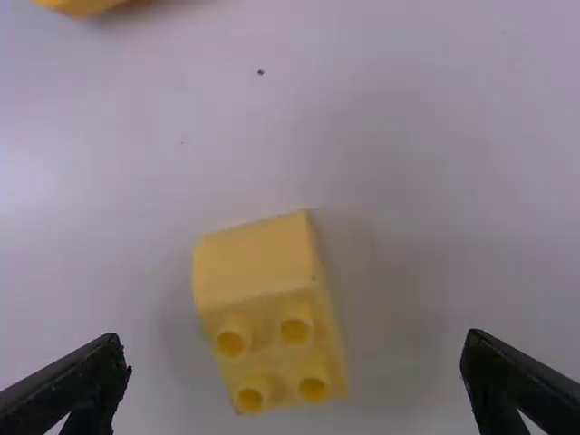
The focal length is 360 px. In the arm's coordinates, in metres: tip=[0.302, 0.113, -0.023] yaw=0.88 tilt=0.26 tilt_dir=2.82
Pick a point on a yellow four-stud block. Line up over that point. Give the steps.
Yellow four-stud block: at (258, 262)
Going straight down, the gripper lands at: (293, 352)
Gap right in the picture ~ -0.008 m
Gap up in the picture ~ 0.026 m
Picture right, in the arm's axes = (cos(yaw), sin(yaw)) = (cos(0.88), sin(0.88)) = (0.637, 0.771)
Picture up, in the arm's axes = (-sin(yaw), cos(yaw)) = (-0.771, 0.637)
Move = gap right * picture right + gap up * picture up = -0.008 * (0.637, 0.771) + 0.026 * (-0.771, 0.637) = (-0.025, 0.010) m
Goal = tip + move = (0.302, 0.113) + (-0.025, 0.010) = (0.277, 0.123) m
Distance to move = sqrt((-0.025)**2 + 0.010**2) = 0.027 m
Lined up before the move (within 0.02 m)? 0.027 >= 0.02, so no
